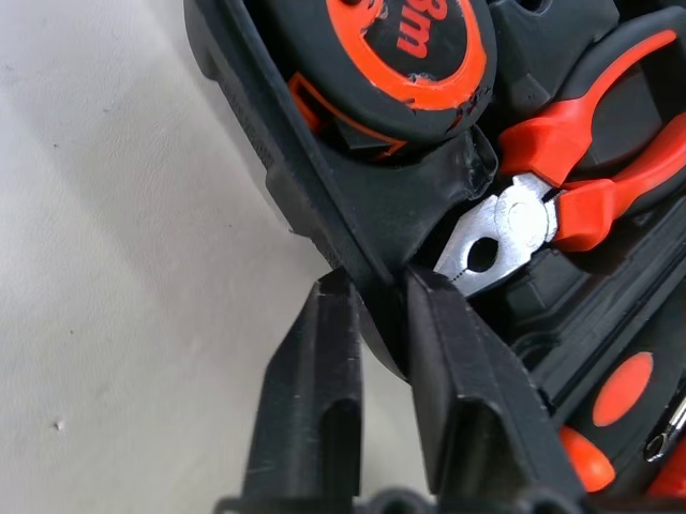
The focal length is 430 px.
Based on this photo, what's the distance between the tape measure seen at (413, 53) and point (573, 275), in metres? about 0.074 metres
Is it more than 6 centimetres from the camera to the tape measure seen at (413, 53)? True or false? true
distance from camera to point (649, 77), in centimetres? about 13.8 centimetres
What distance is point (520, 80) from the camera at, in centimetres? about 11.4 centimetres
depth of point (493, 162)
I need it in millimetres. about 113 millimetres
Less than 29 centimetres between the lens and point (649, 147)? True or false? true
